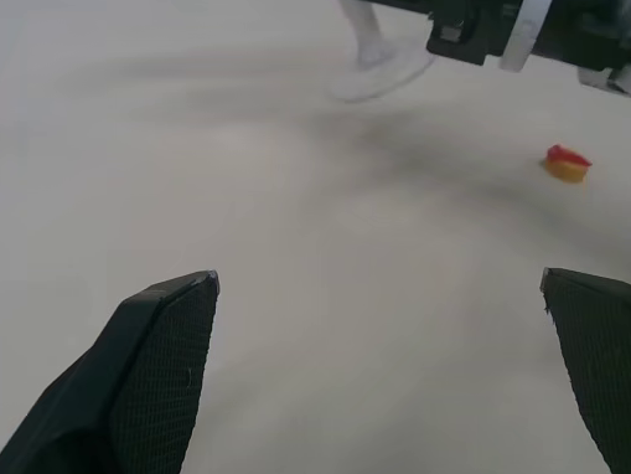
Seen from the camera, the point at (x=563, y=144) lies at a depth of 35.1 centimeters.
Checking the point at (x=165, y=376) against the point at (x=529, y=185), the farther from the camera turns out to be the point at (x=529, y=185).
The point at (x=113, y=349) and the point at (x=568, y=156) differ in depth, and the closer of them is the point at (x=113, y=349).
